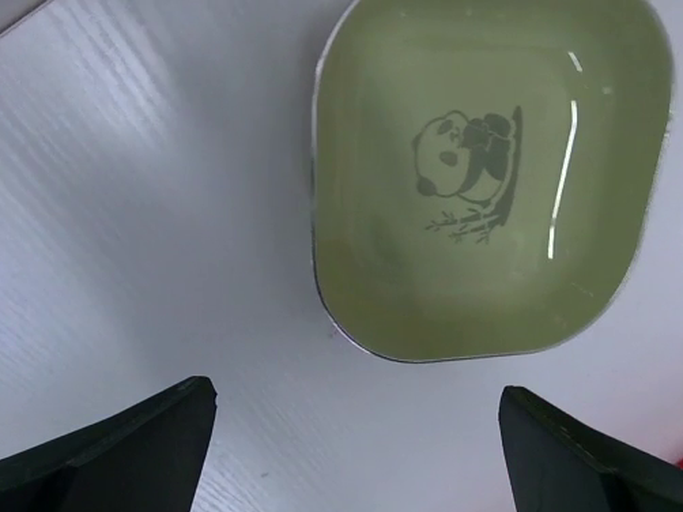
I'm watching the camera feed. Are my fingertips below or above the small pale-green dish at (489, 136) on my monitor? below
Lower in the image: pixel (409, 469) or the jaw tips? pixel (409, 469)
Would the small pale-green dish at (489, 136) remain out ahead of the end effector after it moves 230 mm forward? no
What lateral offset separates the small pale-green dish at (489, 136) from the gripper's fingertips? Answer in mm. right by 52 mm
